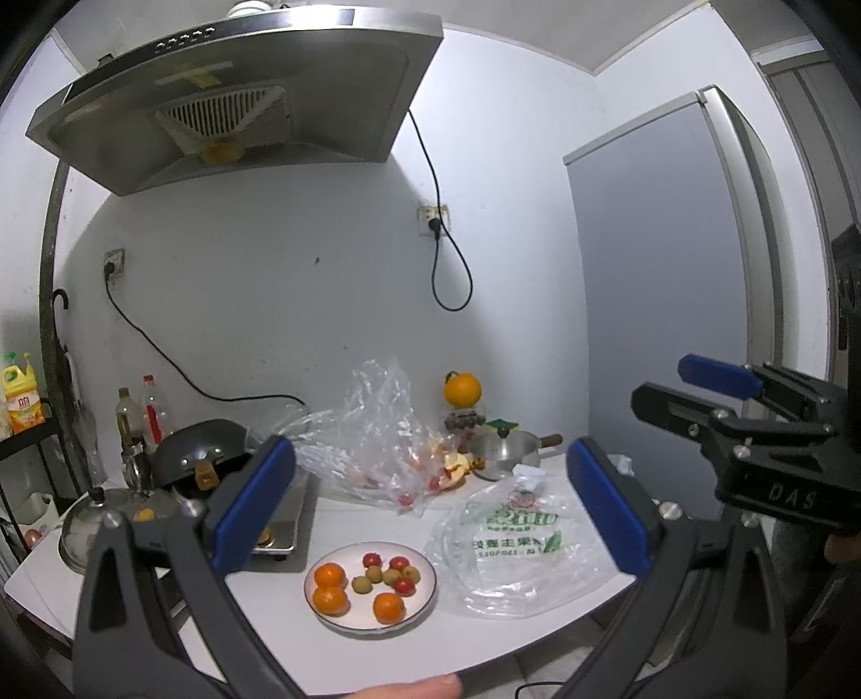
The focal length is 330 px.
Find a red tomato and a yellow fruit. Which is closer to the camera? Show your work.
Red tomato: pixel (404, 586), depth ~ 34.4 cm
Yellow fruit: pixel (461, 389), depth ~ 82.1 cm
Comparison: 34.4 < 82.1
Answer: red tomato
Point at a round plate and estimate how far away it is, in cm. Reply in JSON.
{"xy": [360, 622], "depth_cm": 29.4}
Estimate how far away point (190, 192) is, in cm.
69.6
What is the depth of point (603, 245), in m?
0.73
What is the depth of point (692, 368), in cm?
15.7
